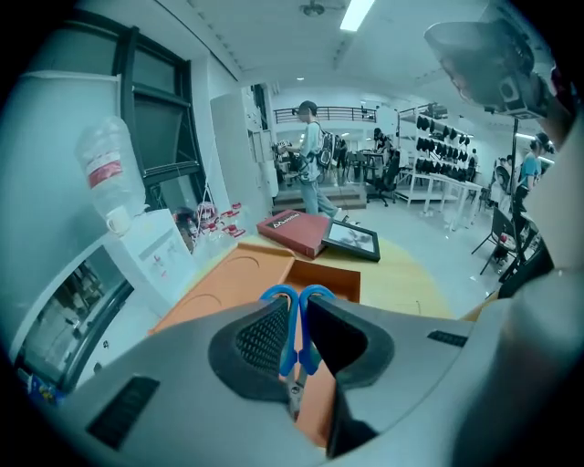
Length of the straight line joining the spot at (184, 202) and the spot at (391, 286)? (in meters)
approx 2.26 meters

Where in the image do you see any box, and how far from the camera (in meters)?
(324, 279), 0.26 meters

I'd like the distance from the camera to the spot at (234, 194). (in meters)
It's about 1.67 meters away.

